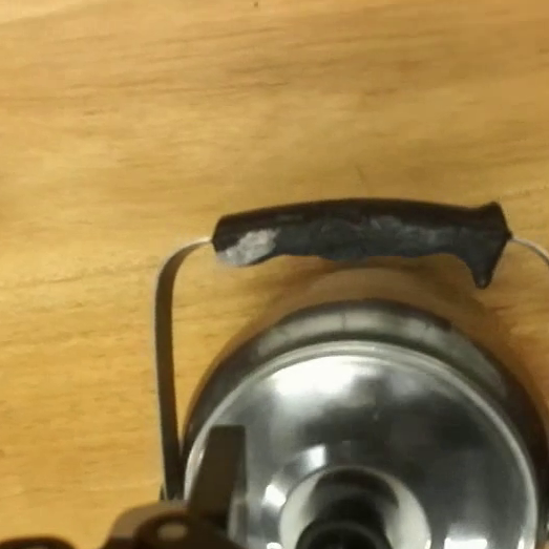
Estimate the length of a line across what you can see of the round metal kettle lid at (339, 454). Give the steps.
True size ≈ 9.0 cm
Edges: (221, 398), (534, 548)
Size in the image = √((534 − 221)² + (548 − 398)²) = 347 px
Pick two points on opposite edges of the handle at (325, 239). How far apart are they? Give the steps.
True size ≈ 7.4 cm
Edges: (212, 235), (504, 246)
Size in the image = √((504 − 212)² + (246 − 235)²) = 292 px
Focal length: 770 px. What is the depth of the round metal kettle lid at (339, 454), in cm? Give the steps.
Distance from the camera = focal length × true size ÷ size in the image = 770 × 9.0 ÷ 347 = 20.0 cm
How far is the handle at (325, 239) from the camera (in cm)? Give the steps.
Distance from the camera = focal length × true size ÷ size in the image = 770 × 7.4 ÷ 292 = 19.5 cm
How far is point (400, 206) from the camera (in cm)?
19.4
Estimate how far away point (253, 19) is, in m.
0.24
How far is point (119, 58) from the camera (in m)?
0.25
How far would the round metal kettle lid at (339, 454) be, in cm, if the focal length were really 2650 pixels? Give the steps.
Distance from the camera = focal length × true size ÷ size in the image = 2650 × 9.0 ÷ 347 = 68.7 cm
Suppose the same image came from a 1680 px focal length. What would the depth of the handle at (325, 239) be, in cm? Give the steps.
Distance from the camera = focal length × true size ÷ size in the image = 1680 × 7.4 ÷ 292 = 42.6 cm
